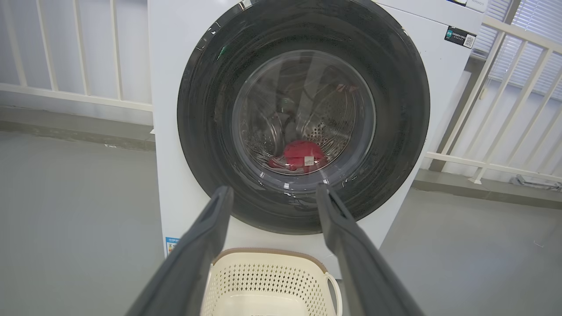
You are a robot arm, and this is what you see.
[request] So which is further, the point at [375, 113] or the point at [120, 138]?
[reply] The point at [120, 138].
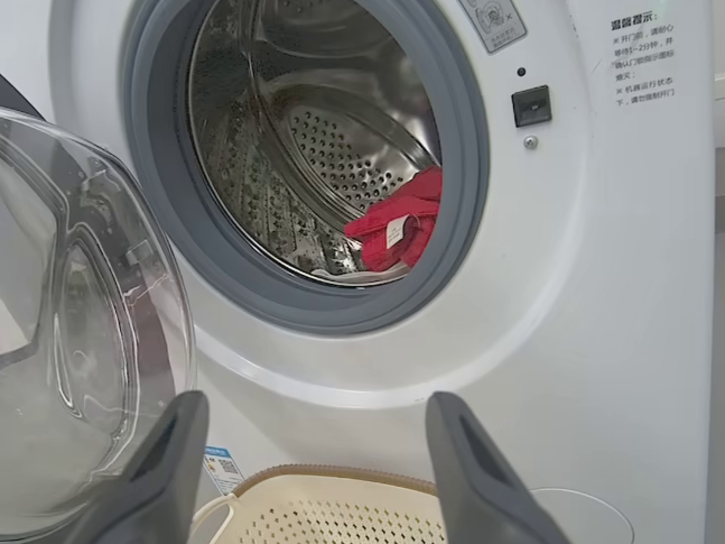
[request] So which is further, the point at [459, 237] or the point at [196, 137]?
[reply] The point at [196, 137].
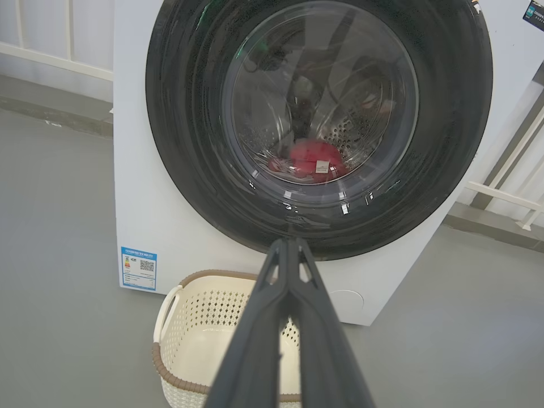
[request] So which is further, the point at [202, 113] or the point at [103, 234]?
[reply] The point at [103, 234].
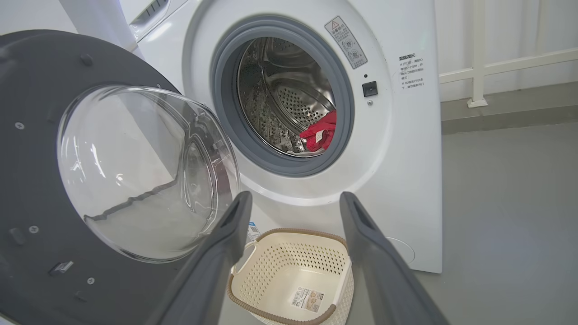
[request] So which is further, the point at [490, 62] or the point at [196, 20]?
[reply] The point at [490, 62].
